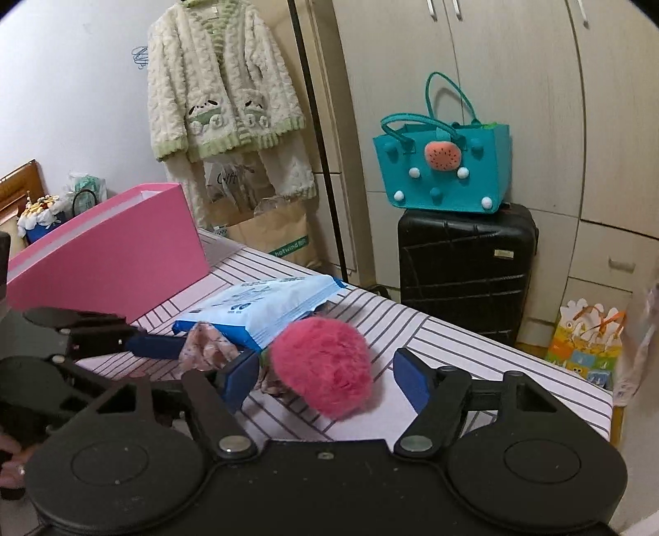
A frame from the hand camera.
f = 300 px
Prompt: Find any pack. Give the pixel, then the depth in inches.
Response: (267,306), 7.0 in

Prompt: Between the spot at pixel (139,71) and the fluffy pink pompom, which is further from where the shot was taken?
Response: The spot at pixel (139,71) is deeper.

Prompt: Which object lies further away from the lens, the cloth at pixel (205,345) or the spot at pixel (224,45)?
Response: The spot at pixel (224,45), I'd say.

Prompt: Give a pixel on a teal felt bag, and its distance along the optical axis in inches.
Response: (445,165), 23.4 in

